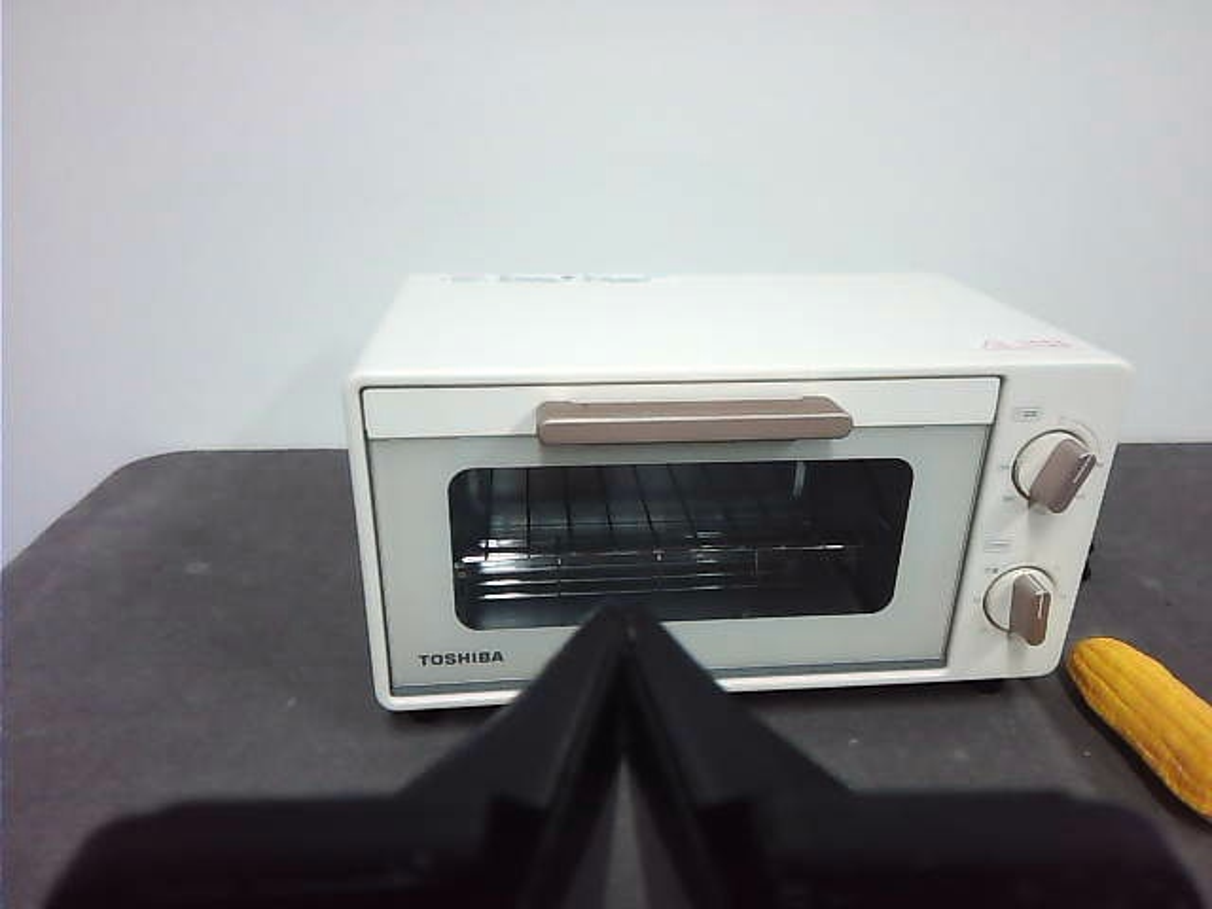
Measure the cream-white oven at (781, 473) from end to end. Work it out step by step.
True span ≈ 35.3 cm
Edges: (354, 496), (1110, 456)
Span in pixels = sqrt((1110 - 354)^2 + (496 - 456)^2) = 757 px
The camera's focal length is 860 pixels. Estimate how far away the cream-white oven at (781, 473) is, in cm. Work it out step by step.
Distance = focal length * true span / span in pixels = 860 * 35.3 / 757 = 40.1 cm
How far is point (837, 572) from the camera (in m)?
0.437
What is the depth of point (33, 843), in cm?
38.2
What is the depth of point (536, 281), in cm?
53.9
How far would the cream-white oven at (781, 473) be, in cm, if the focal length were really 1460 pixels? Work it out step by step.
Distance = focal length * true span / span in pixels = 1460 * 35.3 / 757 = 68.1 cm
